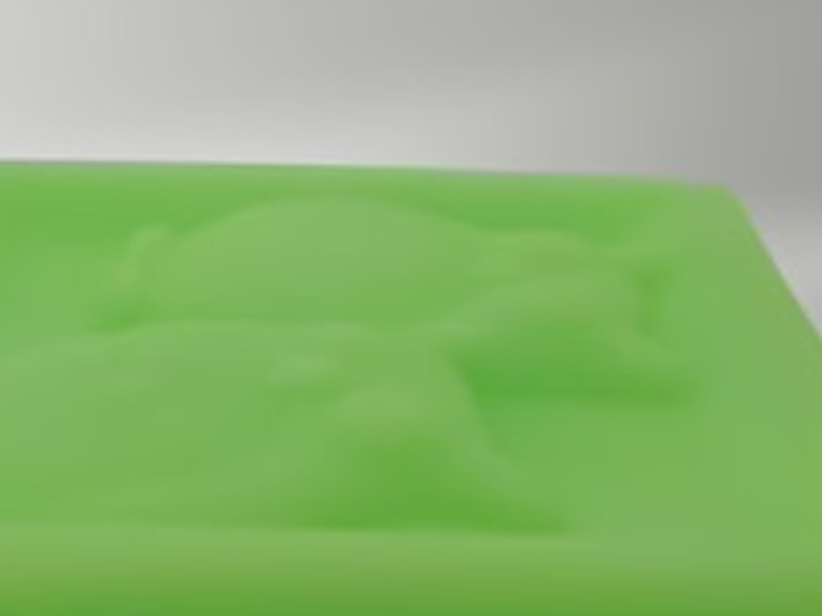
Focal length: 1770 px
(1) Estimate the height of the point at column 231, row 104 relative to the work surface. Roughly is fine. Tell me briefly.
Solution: It's 0 inches up.
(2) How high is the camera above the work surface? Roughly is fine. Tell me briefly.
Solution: It's 9 inches up.
